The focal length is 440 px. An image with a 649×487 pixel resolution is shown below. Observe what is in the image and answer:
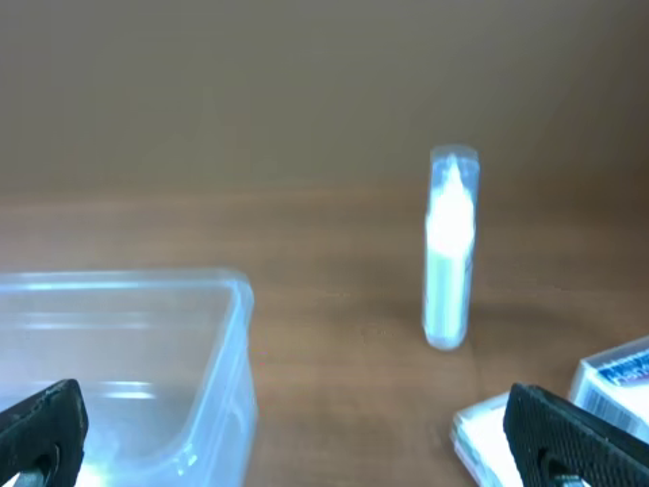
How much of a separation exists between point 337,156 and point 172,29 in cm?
26.1

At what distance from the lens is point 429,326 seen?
0.336m

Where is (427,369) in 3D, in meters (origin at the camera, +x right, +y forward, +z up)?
(0.075, 0.321, -0.092)

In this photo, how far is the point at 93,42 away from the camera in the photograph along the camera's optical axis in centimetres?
54.3

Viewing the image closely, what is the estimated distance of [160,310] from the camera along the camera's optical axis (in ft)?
0.922

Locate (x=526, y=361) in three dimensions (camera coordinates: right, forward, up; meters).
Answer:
(0.145, 0.320, -0.085)

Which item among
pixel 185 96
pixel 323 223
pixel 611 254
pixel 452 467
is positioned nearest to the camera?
pixel 452 467

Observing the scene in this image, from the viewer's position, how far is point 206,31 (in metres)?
0.527

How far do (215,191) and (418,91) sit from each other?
0.313m

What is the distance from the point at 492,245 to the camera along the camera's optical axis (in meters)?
0.454

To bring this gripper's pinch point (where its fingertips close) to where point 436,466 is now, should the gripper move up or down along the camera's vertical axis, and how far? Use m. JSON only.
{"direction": "down", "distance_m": 0.095}

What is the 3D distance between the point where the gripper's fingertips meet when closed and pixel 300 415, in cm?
21.7

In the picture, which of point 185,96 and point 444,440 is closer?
point 444,440

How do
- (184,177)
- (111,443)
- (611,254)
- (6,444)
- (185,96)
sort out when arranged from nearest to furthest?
(6,444) → (111,443) → (611,254) → (185,96) → (184,177)

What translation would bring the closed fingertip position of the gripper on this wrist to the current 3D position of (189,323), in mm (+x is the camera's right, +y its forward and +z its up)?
(-85, 191, -19)

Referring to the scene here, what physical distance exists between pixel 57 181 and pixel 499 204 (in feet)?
2.092

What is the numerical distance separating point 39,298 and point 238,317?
147 mm

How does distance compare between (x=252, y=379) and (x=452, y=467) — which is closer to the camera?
(x=452, y=467)

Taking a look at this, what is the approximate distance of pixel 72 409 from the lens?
0.087 m

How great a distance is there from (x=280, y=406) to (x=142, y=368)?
10.6cm

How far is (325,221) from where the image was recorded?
0.532m

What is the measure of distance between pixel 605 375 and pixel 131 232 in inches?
20.19

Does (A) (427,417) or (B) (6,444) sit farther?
(A) (427,417)

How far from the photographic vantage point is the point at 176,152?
61.8 centimetres

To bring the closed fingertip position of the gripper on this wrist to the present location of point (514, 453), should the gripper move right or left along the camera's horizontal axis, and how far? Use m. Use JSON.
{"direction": "right", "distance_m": 0.045}

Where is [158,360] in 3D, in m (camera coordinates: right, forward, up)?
(-0.119, 0.310, -0.084)

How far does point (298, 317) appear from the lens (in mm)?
383
